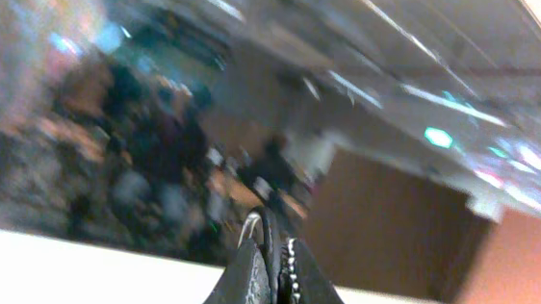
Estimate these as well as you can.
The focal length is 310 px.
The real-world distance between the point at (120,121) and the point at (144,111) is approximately 0.18 meters.
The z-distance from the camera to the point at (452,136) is 3.16 meters.
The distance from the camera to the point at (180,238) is 1.99 meters.
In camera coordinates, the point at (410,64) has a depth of 2.80 meters.
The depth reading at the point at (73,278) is 0.48 meters.
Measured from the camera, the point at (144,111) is 2.13 meters away.
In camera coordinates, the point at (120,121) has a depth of 2.02 meters.
